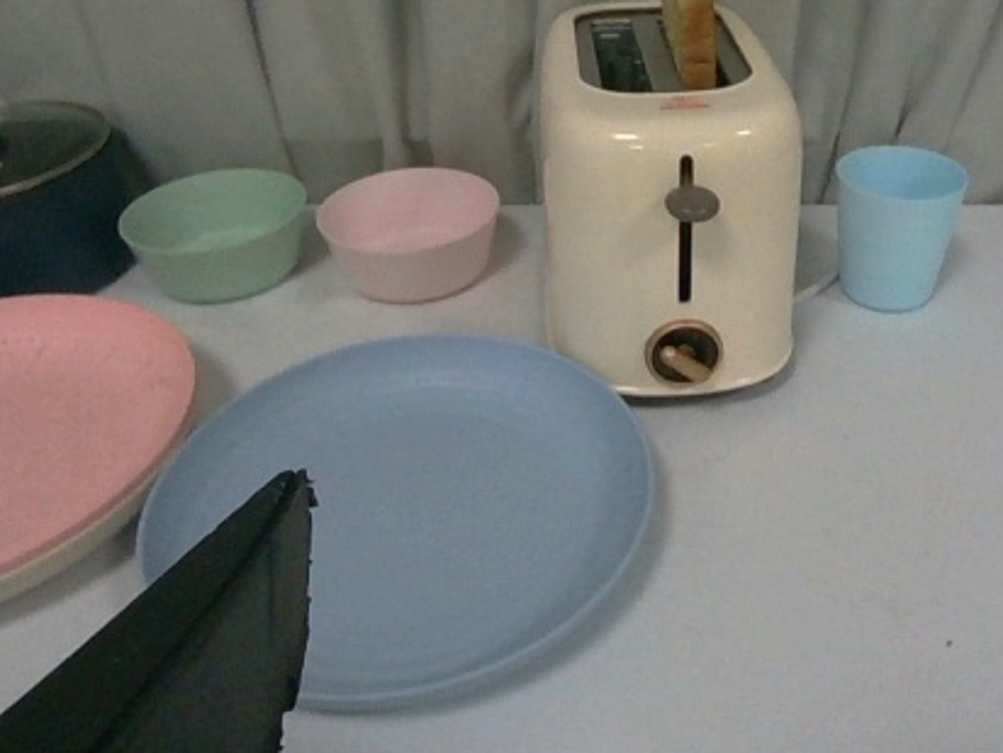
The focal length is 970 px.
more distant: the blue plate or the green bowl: the green bowl
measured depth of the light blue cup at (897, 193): 24.0 inches
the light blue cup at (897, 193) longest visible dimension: 4.1 inches
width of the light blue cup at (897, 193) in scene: 2.5 inches
